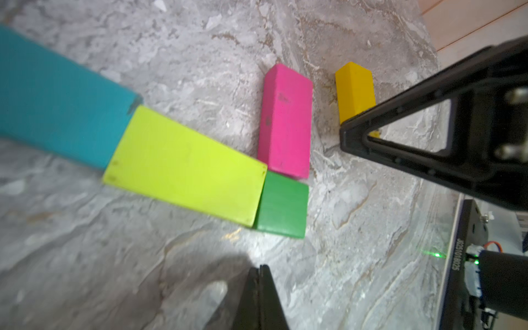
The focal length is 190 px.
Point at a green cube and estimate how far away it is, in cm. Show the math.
Location: (282, 205)
Opposite edges: (277, 234), (293, 179)
Apparent size = √((293 − 277)² + (234 − 179)²) = 57 px
Physical size ≈ 2.8 cm
Distance = focal length × physical size / apparent size = 190 × 2.8 / 57 = 9.3 cm
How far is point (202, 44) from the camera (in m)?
0.10
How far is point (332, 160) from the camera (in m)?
0.14
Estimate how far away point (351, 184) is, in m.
0.15
